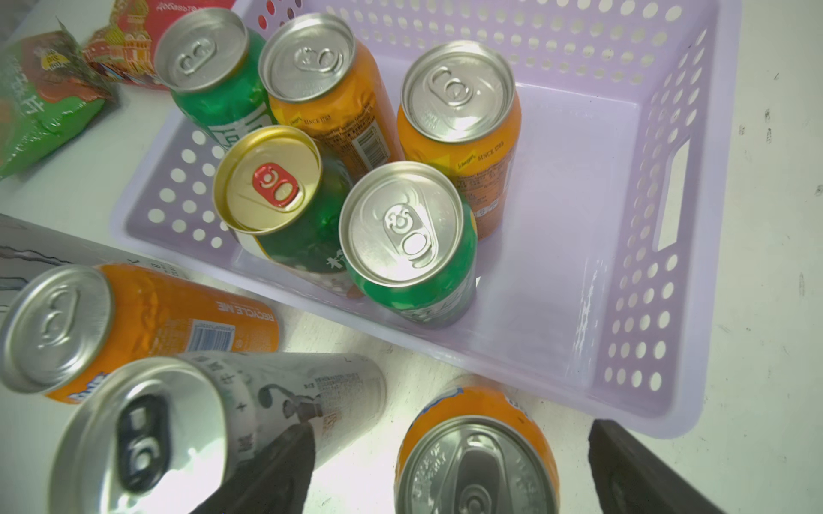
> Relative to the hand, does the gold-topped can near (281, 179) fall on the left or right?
Left
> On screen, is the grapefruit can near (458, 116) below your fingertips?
No
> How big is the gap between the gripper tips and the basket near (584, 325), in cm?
16.5 cm
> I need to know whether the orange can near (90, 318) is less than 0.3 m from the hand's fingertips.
Yes
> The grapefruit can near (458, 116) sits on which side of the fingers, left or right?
Right
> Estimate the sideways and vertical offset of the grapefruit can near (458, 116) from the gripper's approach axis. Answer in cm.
1.2 cm right; 8.7 cm up
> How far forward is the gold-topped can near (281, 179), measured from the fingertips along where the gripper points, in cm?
7.6 cm
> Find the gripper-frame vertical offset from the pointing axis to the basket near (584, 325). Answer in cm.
4.3 cm down
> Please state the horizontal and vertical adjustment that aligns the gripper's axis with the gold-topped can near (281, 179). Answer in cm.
7.3 cm left; 6.2 cm up
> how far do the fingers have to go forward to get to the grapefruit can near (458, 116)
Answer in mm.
88 mm
